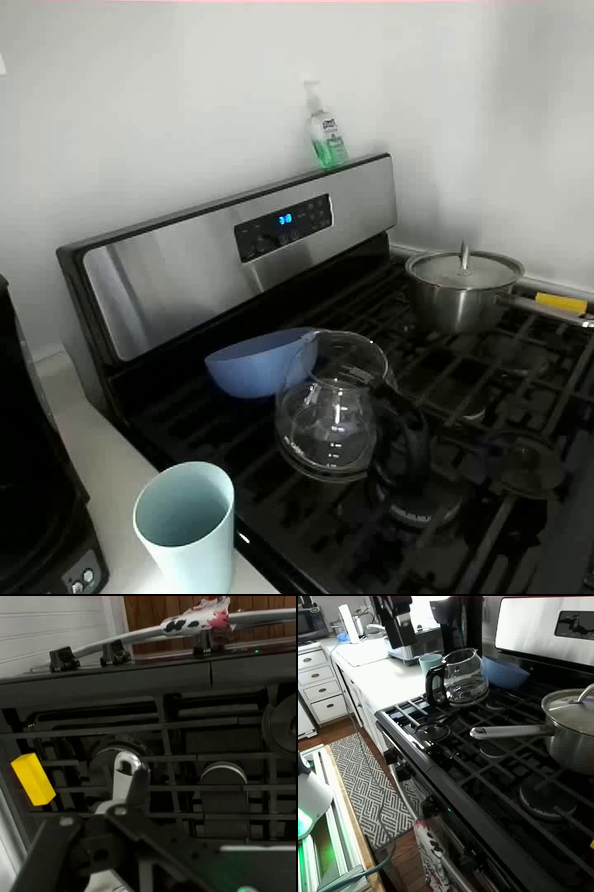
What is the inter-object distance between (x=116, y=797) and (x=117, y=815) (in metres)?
0.24

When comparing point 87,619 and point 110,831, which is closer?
point 110,831

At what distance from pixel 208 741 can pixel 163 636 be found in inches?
8.32

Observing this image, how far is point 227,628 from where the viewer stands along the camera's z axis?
496mm

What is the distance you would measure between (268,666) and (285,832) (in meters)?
0.27

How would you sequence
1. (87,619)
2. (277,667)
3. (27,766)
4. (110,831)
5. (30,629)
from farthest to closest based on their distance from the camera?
(87,619) > (30,629) > (27,766) > (277,667) > (110,831)

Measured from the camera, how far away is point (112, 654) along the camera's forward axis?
482 mm

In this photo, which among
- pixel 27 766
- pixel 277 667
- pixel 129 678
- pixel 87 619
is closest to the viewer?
pixel 277 667

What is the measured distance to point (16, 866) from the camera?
674mm

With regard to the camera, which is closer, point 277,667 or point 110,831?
point 110,831

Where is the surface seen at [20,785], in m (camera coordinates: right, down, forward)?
(-0.216, 0.071, 0.537)

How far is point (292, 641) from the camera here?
0.38 m

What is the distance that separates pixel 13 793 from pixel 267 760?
1.409 ft

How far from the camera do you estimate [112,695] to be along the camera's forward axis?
420 mm

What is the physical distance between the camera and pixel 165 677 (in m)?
0.39

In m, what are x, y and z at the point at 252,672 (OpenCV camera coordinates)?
(0.127, -0.087, 0.357)

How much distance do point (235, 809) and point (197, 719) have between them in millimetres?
157

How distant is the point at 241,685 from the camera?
0.37 m

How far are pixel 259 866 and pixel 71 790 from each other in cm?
45.3

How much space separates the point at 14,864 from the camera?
2.194 feet

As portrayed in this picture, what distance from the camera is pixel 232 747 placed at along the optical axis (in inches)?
16.56

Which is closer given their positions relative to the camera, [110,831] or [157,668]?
[110,831]

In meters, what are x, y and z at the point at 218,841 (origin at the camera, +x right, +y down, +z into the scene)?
(0.114, 0.157, 0.478)
